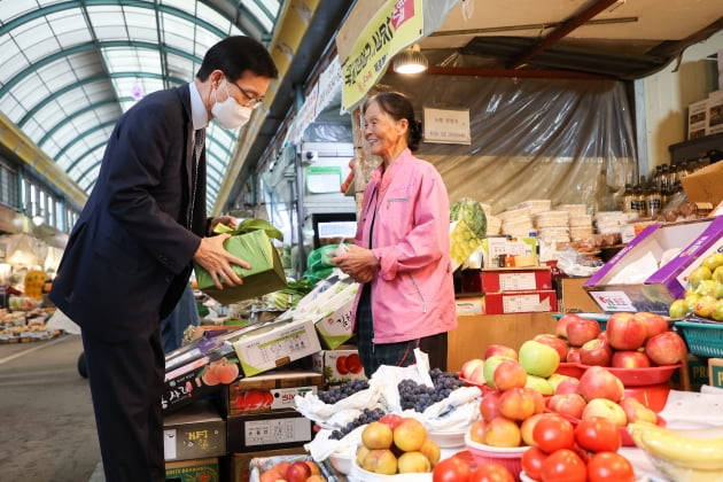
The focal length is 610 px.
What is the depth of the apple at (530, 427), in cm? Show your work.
Edge pixels: (538, 413), (528, 445)
Physical size: about 6.7 cm
Size in the image = sqrt((538 - 528)^2 + (445 - 413)^2) = 34 px
Distance = focal length * physical size / size in the image = 610 * 6.7 / 34 = 120.2 cm
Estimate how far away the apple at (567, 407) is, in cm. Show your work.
Edge pixels: (548, 401), (584, 408)
Physical size: about 8.0 cm
Size in the image = sqrt((584 - 548)^2 + (408 - 401)^2) = 37 px
Distance = focal length * physical size / size in the image = 610 * 8.0 / 37 = 131.9 cm
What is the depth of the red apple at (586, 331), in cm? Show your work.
Edge pixels: (565, 331), (602, 331)
Physical size: about 10.8 cm
Size in the image = 602 - 565 = 37 px
Distance = focal length * physical size / size in the image = 610 * 10.8 / 37 = 178.1 cm
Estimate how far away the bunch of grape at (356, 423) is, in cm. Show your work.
Edge pixels: (328, 438), (383, 410)
Physical size: about 16.5 cm
Size in the image = sqrt((383 - 328)^2 + (438 - 410)^2) = 62 px
Distance = focal length * physical size / size in the image = 610 * 16.5 / 62 = 162.3 cm
